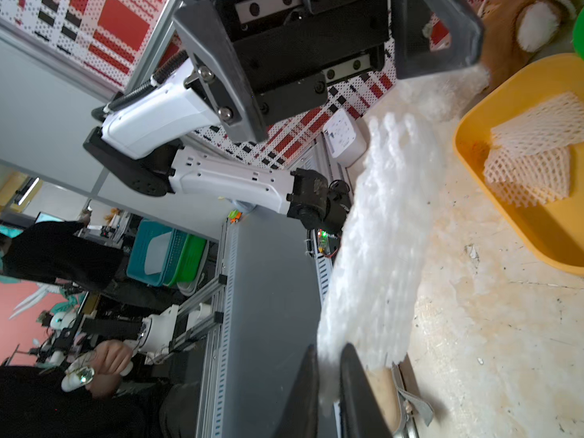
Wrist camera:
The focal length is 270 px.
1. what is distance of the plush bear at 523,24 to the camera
296 mm
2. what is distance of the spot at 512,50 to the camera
331 mm
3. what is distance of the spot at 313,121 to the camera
734 mm
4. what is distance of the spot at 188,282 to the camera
1322 mm
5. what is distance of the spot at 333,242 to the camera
549 mm
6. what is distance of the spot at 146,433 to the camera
868 mm
